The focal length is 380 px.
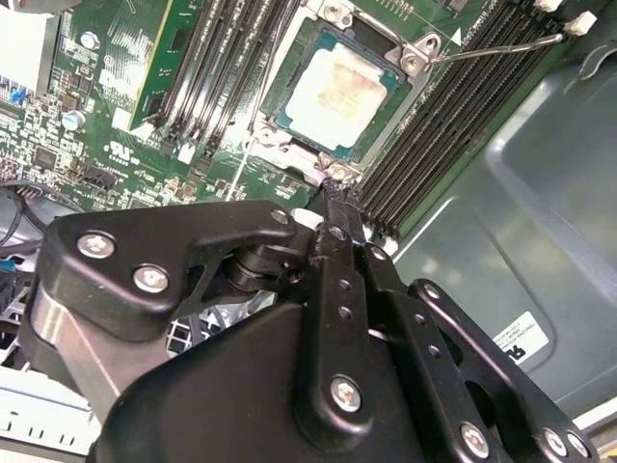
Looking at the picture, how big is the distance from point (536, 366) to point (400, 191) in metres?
0.122

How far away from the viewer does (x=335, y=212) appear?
0.476ft

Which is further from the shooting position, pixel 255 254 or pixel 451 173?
pixel 451 173

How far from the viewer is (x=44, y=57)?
186 mm

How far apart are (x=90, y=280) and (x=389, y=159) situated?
18.6 cm

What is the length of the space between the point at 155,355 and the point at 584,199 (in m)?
0.171

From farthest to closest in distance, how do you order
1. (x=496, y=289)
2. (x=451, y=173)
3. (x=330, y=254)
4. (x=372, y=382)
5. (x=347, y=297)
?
(x=451, y=173) > (x=496, y=289) > (x=330, y=254) > (x=347, y=297) > (x=372, y=382)

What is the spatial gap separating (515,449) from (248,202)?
0.090 m

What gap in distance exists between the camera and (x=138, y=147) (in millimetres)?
220

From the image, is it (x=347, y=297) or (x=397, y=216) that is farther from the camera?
(x=397, y=216)

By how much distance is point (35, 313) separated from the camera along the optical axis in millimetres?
71

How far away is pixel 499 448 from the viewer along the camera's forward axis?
0.067 metres

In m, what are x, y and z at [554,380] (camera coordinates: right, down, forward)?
(0.088, 0.054, 0.134)

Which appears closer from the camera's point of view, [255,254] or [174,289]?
[174,289]

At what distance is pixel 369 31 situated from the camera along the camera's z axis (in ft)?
0.608

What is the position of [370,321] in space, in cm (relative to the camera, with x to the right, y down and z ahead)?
(1.7, 2.5, 10.4)

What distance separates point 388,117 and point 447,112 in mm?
31

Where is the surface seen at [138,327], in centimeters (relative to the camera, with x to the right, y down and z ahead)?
(-2.9, 1.7, 6.6)

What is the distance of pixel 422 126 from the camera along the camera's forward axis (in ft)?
0.694

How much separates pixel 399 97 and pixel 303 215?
105 mm

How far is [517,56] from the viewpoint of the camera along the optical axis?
0.192m

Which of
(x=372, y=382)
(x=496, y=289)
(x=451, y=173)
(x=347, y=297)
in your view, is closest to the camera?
(x=372, y=382)

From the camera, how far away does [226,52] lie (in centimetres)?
18.9
